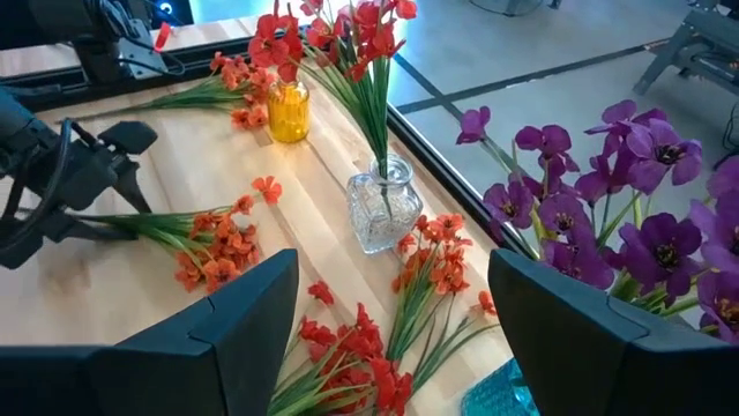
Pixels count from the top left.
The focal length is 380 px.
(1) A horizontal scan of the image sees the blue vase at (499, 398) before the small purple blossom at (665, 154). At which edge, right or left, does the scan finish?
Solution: right
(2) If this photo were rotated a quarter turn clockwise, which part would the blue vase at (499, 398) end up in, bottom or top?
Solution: bottom
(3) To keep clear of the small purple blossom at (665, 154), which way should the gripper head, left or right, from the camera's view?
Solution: left
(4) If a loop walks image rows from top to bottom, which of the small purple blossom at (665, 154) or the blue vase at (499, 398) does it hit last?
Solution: the blue vase
